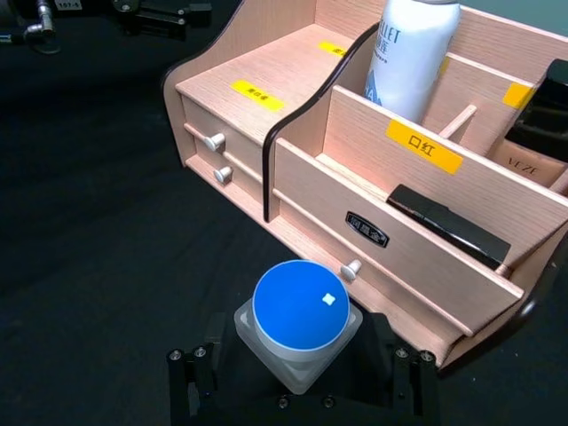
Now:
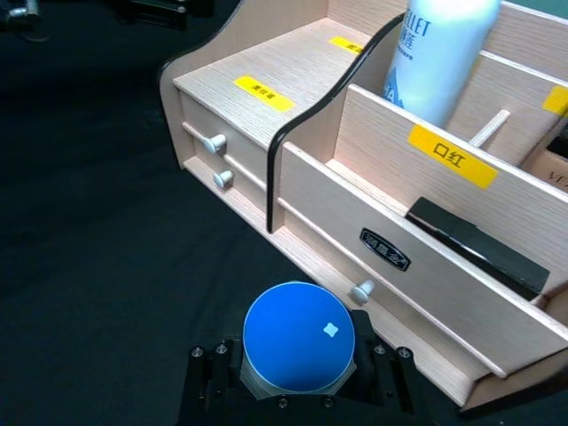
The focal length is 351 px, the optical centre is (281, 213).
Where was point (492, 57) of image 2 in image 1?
[458, 58]
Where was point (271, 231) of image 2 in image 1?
[267, 220]
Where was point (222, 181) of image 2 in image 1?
[222, 176]
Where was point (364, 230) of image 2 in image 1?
[348, 213]
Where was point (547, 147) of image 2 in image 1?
[505, 136]
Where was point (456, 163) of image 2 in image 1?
[428, 153]
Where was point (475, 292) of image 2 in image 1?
[442, 261]
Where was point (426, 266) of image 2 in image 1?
[403, 243]
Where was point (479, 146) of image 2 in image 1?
[448, 137]
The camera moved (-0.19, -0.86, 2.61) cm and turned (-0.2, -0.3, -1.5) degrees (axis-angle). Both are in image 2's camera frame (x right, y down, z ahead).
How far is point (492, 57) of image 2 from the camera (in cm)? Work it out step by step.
In image 1: (458, 58)
Lens distortion: small
With the camera's turn undone = (458, 58) rotated by (0.2, 0.3, 1.5) degrees = (465, 61)
Parallax in x = 465 − 492 = -27 px
Pixels from centre = 465 − 281 = 184 px
Depth = (focal length × move right − pixels from centre × move ahead) ÷ parallax = (351 × (-0.19) − 184 × 2.61) ÷ (-27) = (-66.69 − 480.24) ÷ (-27) = -546.93 ÷ (-27) = 20.3 cm
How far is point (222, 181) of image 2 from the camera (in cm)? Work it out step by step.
In image 1: (222, 176)
Lens distortion: small
With the camera's turn undone = (222, 176) rotated by (0.2, 0.3, 1.5) degrees = (225, 173)
Parallax in y = 173 − 181 = -8 px, too small to triangulate
Depth ≈ 27.0 cm
